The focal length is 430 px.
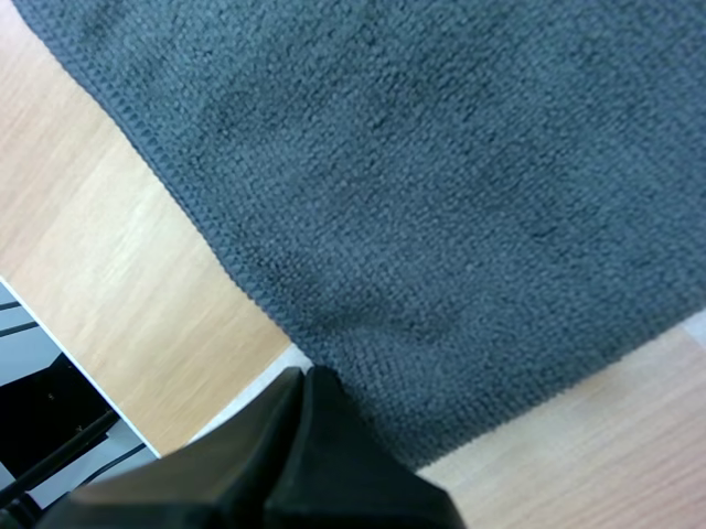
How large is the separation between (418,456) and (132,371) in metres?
0.092

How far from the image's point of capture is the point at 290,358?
0.398 ft

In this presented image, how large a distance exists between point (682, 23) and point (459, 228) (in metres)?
0.060

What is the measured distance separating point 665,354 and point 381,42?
0.098m

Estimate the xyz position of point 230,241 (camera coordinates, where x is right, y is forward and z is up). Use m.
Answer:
(-0.033, 0.112, 0.007)

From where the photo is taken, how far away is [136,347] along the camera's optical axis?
0.132m

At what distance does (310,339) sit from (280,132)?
0.053 m

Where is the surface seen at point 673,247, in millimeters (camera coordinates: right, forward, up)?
(67, 90, 4)

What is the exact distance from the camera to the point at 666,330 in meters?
0.093

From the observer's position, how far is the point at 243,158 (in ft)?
0.356

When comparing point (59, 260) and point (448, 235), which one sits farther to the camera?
point (59, 260)

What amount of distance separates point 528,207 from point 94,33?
0.119 m

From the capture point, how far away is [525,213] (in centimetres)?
9.7

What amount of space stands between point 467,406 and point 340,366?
0.105 ft

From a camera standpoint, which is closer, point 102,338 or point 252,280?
point 252,280

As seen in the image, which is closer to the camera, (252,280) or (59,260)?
(252,280)

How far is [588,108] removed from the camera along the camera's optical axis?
0.299 ft

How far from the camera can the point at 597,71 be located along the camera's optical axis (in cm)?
8.9

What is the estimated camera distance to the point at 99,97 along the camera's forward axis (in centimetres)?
11.4

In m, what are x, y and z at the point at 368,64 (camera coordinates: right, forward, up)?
(0.003, 0.097, 0.047)

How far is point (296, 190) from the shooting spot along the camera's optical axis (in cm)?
10.7
